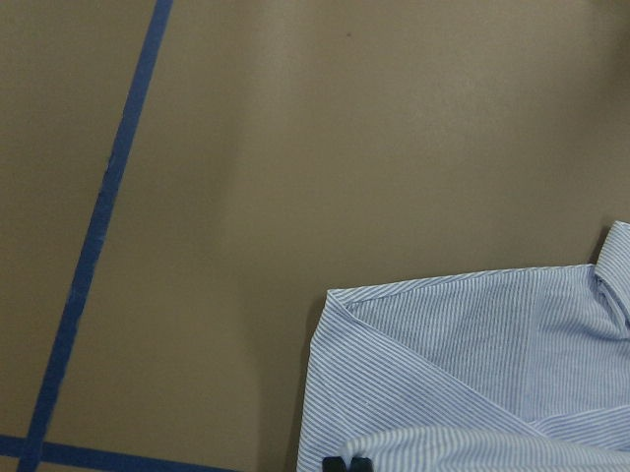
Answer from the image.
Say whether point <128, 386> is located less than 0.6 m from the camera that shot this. Yes
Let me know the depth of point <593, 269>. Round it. About 0.31 m
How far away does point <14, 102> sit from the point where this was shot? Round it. About 0.26 m
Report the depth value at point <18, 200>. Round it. About 0.25 m
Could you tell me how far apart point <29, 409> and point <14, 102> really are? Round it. About 0.17 m
